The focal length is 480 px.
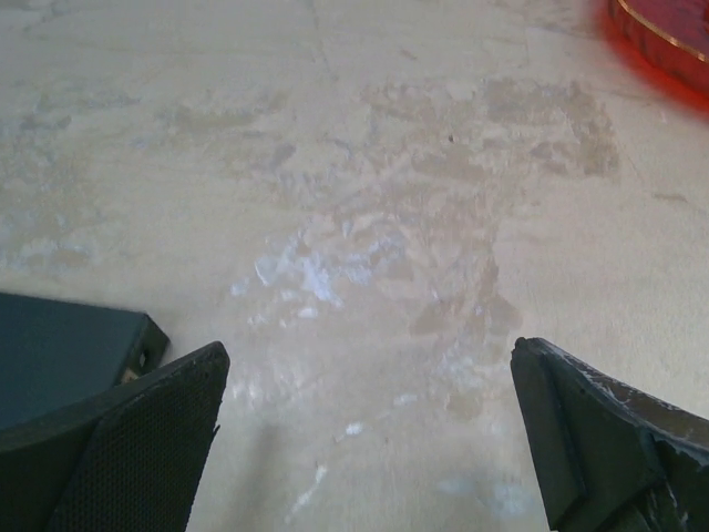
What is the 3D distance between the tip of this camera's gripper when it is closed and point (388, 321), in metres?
0.054

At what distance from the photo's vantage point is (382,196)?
0.777 ft

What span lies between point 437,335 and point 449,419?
35 millimetres

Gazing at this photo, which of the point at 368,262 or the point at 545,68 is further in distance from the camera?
the point at 545,68

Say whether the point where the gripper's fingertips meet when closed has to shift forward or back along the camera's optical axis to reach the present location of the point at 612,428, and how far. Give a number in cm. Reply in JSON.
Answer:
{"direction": "back", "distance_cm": 6.5}

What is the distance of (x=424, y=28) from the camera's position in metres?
0.313

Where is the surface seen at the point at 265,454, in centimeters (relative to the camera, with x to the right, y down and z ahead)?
(-3.2, 6.8, 17.5)

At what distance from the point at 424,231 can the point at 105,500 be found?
0.168 m

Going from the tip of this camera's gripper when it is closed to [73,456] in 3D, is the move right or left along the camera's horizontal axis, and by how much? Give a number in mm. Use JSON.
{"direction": "left", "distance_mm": 51}

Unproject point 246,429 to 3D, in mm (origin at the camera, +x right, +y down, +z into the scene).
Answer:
(-39, 60, 180)

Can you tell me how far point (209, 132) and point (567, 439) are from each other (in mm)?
232

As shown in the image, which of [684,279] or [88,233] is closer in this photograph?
[684,279]

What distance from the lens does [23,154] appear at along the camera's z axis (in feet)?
0.845

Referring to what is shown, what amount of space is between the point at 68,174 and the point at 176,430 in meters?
0.187

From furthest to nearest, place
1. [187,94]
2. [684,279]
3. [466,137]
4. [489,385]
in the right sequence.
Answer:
[187,94] → [466,137] → [684,279] → [489,385]

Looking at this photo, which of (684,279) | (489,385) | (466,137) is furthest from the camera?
(466,137)

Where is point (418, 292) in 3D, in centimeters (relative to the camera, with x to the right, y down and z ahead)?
(2.8, 1.1, 20.8)

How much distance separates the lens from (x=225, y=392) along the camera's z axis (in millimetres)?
187

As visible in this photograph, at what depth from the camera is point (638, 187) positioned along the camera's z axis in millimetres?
236

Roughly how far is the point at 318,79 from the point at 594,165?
16.6 centimetres

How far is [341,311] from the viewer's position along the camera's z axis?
204 mm

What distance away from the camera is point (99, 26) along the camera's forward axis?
316mm

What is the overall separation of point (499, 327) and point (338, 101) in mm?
159

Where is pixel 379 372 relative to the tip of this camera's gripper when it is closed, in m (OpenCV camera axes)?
(0.003, 0.016, 0.041)

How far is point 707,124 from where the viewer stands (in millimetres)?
261

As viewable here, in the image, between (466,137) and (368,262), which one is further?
(466,137)

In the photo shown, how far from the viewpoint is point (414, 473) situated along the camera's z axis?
0.553 feet
